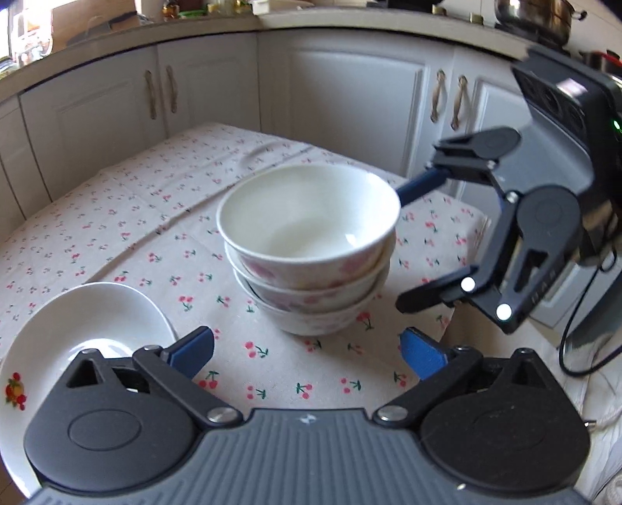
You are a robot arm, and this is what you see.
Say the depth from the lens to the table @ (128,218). 33.0 cm.
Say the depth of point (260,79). 87.8 cm.
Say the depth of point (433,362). 10.5 cm.
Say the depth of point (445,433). 4.7 cm.
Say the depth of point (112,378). 6.5 cm.
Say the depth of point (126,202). 35.7 cm.
